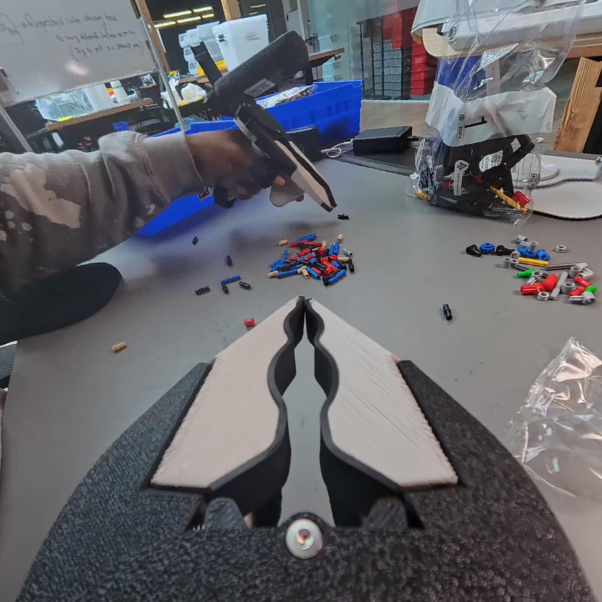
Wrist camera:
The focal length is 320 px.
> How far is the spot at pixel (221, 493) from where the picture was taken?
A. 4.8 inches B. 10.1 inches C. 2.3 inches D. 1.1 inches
C.
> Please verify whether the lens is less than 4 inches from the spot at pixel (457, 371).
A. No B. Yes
A.
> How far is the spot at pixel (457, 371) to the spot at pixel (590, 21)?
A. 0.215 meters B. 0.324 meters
B.
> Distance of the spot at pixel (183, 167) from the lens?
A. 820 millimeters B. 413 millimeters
B.
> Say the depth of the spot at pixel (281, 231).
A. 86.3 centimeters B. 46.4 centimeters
B.
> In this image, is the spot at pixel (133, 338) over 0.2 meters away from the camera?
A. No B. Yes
B.
